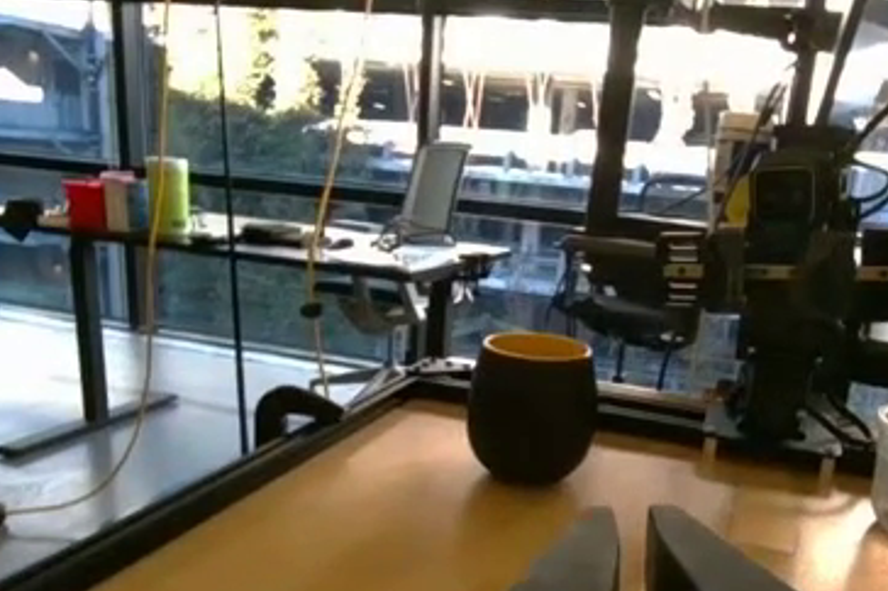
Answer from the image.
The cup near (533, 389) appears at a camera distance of 59.4cm.
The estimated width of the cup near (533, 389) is 9.9cm.
